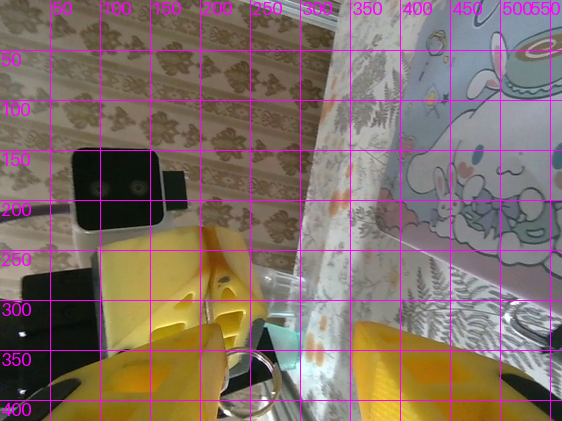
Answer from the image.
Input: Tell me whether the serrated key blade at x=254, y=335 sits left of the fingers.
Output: yes
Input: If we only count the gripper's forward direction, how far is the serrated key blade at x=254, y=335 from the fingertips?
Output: about 23 millimetres
